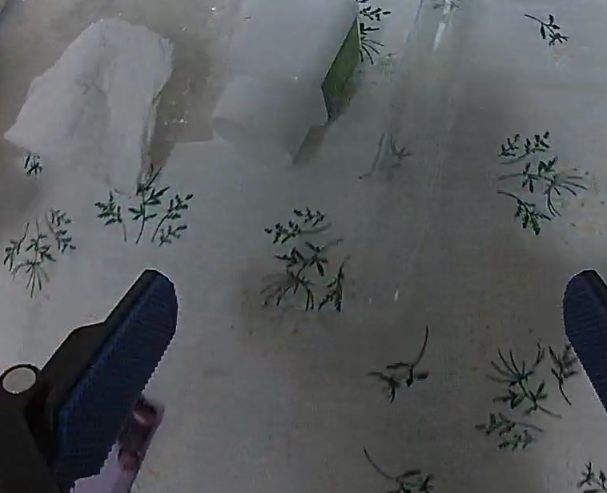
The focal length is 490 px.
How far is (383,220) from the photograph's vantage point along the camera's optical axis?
193 millimetres

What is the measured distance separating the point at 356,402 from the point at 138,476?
97mm

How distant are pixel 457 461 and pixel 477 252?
8.3cm

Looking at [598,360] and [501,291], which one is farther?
[501,291]

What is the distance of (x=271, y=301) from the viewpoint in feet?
0.633

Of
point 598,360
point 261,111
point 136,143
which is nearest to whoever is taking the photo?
point 598,360

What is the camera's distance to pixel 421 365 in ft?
0.588

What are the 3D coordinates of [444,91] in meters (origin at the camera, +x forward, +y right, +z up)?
(0.202, 0.061, 0.067)

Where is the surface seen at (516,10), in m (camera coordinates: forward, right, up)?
(0.207, 0.104, 0.115)

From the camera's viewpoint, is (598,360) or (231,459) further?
(231,459)

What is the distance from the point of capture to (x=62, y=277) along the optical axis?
20.7 centimetres

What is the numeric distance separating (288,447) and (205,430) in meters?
0.033

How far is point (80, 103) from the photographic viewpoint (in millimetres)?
194

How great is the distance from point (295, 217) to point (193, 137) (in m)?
0.061

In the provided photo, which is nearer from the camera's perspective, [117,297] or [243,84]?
[243,84]

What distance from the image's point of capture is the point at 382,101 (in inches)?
8.09

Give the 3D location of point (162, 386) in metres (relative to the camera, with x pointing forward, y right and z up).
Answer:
(0.191, -0.058, -0.059)

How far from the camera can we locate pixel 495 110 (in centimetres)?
19.7

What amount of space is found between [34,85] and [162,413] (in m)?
0.160

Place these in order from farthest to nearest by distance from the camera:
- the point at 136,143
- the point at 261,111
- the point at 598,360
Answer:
the point at 136,143, the point at 261,111, the point at 598,360

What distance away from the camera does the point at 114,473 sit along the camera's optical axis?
182 mm

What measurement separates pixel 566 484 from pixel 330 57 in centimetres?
19.2

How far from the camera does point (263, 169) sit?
0.206 metres
